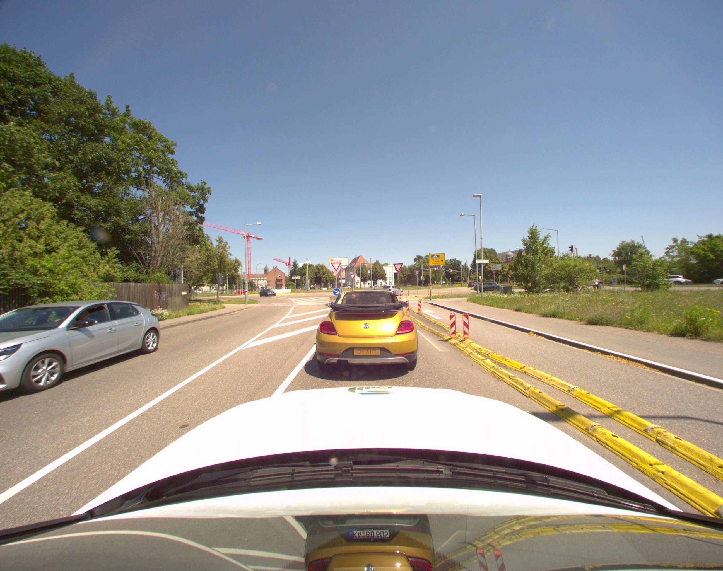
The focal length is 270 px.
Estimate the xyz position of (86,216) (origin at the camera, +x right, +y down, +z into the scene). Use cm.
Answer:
(-1591, -379, 1538)

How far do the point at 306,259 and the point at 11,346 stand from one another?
222 feet

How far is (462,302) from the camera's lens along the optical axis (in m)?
19.4

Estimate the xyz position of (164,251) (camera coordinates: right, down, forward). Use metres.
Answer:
(-12.69, -2.02, 16.99)

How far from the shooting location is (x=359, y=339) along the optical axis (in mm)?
4282

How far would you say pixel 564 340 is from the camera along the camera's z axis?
685cm

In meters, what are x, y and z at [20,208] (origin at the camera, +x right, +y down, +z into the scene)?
(-13.85, -2.96, 10.82)

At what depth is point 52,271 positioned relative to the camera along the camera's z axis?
9.81m

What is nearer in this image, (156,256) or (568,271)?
(156,256)

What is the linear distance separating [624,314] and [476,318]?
4869 mm

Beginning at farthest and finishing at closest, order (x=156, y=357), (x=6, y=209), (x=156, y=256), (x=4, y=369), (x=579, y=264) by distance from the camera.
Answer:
(x=579, y=264) → (x=156, y=256) → (x=6, y=209) → (x=156, y=357) → (x=4, y=369)

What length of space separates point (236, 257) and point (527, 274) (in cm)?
3372

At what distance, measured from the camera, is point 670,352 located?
5236 mm

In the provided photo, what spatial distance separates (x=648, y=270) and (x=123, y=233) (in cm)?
3989

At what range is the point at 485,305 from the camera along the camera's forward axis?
16667mm

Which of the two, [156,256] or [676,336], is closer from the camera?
[676,336]

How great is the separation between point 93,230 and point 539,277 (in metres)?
31.0

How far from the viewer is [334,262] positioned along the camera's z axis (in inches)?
1008

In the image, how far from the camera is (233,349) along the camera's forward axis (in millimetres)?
6983

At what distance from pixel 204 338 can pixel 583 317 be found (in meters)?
12.8

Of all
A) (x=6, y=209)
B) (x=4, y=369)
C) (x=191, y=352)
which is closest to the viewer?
(x=4, y=369)

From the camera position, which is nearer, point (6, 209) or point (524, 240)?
point (6, 209)

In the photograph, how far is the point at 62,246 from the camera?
1214cm
